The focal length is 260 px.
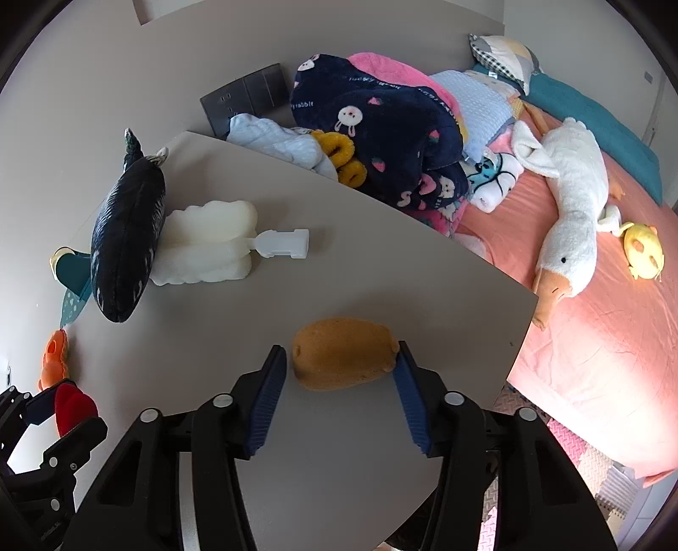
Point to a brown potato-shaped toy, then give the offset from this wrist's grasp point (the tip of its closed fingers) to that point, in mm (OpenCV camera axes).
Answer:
(343, 354), offset (1, -10, -33)

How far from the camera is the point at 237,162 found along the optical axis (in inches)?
8.86

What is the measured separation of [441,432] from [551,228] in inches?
23.10

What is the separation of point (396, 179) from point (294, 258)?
23.3 cm

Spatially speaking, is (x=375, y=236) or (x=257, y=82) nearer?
(x=375, y=236)

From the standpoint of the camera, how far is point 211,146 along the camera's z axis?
0.257 meters

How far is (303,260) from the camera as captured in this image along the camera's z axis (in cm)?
15.8

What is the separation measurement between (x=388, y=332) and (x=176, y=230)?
144mm

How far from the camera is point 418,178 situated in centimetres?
31.5

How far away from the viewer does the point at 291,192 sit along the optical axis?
7.47 inches

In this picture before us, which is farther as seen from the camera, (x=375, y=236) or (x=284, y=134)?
(x=284, y=134)

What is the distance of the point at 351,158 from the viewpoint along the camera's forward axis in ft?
1.072

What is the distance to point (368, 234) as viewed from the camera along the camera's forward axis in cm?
16.2

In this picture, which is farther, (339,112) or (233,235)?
(339,112)

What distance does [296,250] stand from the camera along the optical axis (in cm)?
14.3

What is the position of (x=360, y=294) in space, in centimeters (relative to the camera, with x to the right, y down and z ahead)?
(1.2, 0.5, 14.3)

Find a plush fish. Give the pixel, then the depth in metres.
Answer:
(127, 242), 0.106 metres

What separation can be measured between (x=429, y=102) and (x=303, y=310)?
1.114 ft

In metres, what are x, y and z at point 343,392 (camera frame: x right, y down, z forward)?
(0.003, 0.052, 0.119)
